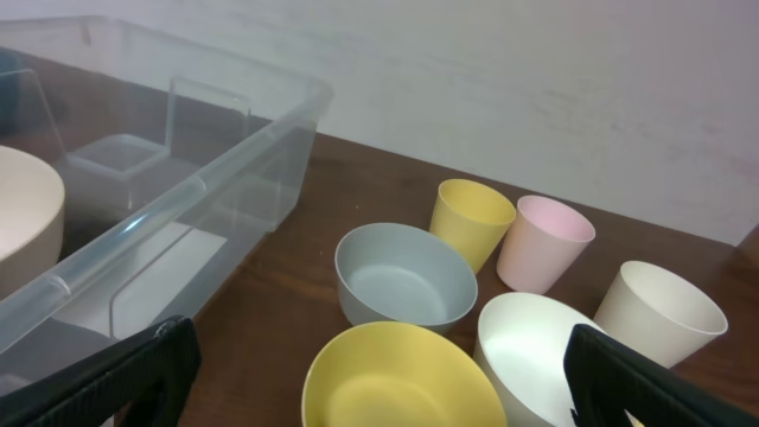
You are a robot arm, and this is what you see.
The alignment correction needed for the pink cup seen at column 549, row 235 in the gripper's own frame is 15 centimetres right and 9 centimetres down.
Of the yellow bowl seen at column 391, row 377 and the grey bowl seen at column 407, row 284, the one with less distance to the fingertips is the yellow bowl.
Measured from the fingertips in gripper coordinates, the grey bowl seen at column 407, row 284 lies 3 centimetres right, 14 centimetres down and 23 centimetres forward.
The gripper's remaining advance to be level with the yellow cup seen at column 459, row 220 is 23 centimetres.
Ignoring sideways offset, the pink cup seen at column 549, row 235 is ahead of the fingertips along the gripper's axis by 23 centimetres.
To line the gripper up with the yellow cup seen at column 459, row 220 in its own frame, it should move 7 centimetres right and 8 centimetres down.
